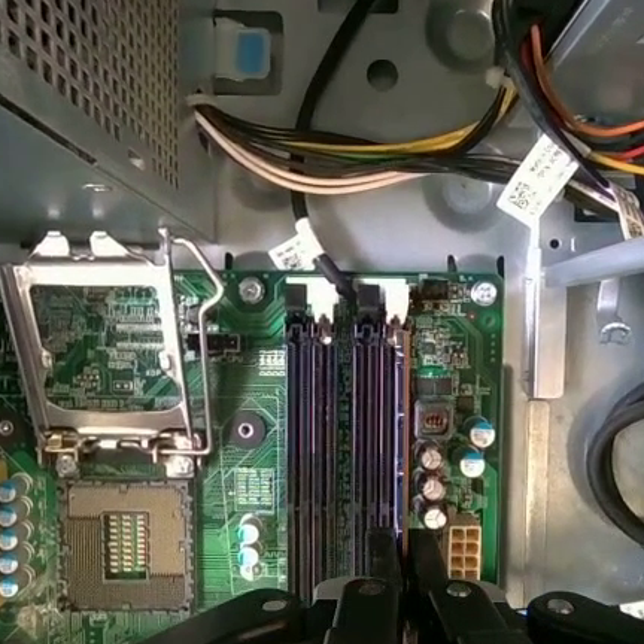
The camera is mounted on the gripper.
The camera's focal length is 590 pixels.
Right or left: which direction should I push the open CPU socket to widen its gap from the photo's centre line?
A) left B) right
A
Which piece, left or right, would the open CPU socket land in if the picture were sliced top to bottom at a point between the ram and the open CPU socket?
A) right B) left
B
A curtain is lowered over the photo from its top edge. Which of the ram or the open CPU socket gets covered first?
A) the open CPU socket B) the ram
B
